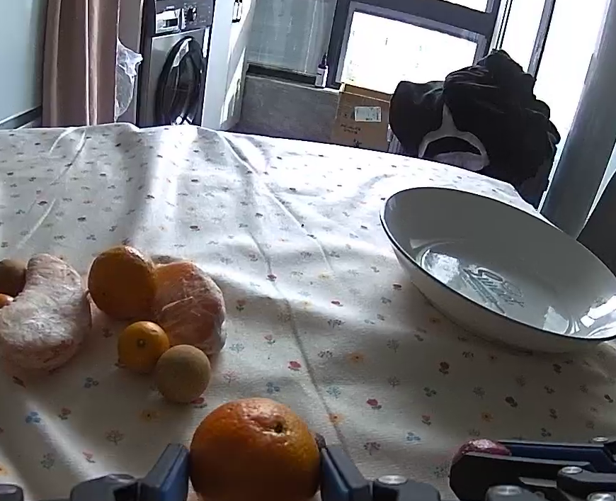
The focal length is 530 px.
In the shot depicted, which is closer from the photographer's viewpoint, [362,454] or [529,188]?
[362,454]

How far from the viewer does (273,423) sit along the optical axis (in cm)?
13.7

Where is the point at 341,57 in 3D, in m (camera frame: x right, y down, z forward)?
(0.200, -1.071, 2.789)

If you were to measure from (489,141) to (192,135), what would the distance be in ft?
2.978

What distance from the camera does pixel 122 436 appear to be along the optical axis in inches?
8.17

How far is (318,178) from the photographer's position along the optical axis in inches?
20.45

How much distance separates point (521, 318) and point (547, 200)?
45.79 inches

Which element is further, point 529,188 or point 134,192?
point 529,188

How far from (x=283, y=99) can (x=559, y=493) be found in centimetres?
285.9

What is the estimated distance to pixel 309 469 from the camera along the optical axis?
129 mm

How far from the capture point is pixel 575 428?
269 mm

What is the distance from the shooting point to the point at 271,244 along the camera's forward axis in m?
0.376

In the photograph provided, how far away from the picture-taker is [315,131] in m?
2.854

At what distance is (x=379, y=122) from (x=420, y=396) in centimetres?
239.2

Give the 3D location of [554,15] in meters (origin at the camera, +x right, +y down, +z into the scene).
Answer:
(0.950, -0.927, 1.722)

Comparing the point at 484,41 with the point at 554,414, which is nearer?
the point at 554,414

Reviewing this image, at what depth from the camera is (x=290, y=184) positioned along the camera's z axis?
1.604 feet

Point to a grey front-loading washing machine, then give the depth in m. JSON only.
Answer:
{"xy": [178, 61], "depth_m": 1.816}
